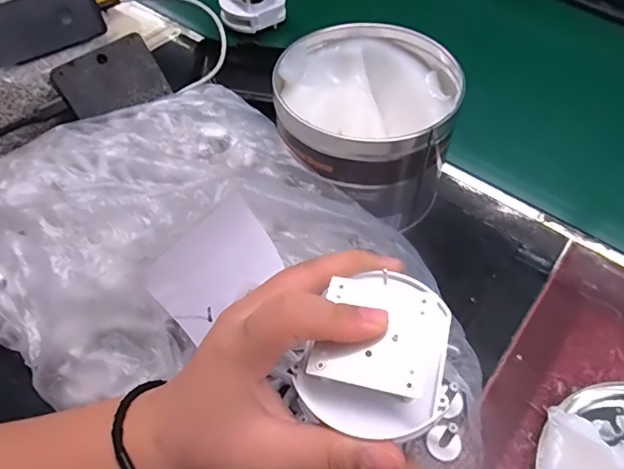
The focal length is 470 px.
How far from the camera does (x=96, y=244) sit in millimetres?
272

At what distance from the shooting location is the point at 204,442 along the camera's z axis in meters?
0.195

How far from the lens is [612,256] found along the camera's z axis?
0.357 metres

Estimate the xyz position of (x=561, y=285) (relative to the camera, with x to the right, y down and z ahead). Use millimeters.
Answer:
(180, 37, 338)

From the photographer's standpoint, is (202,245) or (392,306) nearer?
(392,306)

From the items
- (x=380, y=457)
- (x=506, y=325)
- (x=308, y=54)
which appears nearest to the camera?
(x=380, y=457)

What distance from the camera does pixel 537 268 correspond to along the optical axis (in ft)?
1.145

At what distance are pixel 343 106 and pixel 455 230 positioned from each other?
0.128 m

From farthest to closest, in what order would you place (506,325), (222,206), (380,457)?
(506,325) → (222,206) → (380,457)

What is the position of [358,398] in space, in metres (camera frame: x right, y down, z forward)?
(0.019, 0.067, 0.191)

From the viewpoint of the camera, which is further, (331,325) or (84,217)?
(84,217)

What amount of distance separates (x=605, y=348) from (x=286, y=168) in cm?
24.6

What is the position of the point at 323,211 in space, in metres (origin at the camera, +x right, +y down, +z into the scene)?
(0.007, -0.013, 0.275)

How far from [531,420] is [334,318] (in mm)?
183

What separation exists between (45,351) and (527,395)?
0.290m

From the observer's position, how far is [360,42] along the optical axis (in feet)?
1.199

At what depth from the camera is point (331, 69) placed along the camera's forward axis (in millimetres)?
368

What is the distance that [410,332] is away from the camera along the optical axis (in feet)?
0.595

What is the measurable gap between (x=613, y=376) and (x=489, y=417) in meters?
0.088

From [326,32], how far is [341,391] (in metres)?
0.268

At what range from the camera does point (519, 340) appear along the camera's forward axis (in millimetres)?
312

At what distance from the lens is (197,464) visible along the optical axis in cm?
20.0
